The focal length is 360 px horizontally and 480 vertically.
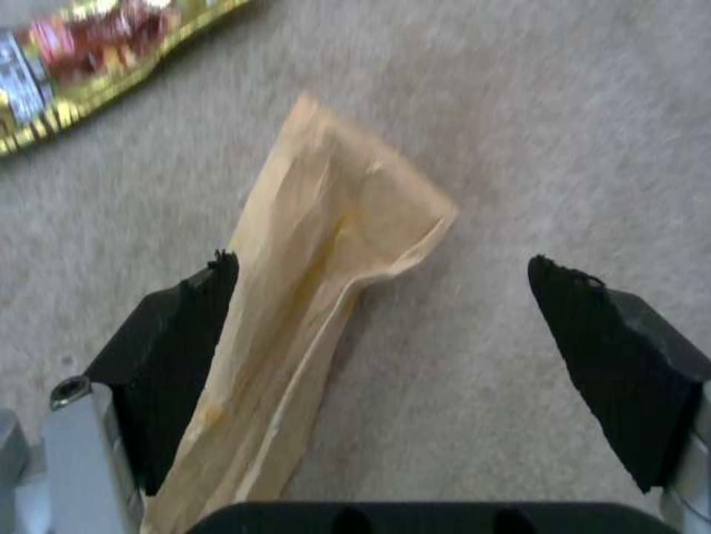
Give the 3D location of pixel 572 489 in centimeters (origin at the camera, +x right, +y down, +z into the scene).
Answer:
(10.1, 7.8, 16.9)

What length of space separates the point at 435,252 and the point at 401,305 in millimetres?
30

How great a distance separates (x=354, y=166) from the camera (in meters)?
0.141

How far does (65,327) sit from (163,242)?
0.200 feet

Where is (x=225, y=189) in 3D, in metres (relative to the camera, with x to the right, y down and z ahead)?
(-0.077, -0.035, 0.213)

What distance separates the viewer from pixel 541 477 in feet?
0.561

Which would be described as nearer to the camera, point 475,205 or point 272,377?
point 272,377

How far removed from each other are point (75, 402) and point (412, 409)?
0.145m

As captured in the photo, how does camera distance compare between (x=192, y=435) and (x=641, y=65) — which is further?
(x=641, y=65)

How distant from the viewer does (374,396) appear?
0.599 ft

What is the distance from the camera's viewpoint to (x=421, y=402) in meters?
0.181

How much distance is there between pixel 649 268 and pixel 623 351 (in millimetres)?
144

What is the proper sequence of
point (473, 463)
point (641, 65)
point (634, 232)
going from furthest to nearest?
point (641, 65) > point (634, 232) > point (473, 463)

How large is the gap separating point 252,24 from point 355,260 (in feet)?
0.554

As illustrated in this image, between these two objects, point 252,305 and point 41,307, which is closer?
point 252,305

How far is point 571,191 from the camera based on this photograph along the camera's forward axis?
20.5 centimetres

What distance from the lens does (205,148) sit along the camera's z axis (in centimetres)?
22.0

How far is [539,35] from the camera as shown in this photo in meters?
0.231

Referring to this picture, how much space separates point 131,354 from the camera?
74mm

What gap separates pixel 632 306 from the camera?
0.089 meters

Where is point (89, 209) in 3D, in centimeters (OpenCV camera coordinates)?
(-15.8, -2.7, 21.3)

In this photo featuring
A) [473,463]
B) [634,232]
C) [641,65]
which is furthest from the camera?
[641,65]

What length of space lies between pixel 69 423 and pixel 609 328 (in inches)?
4.51
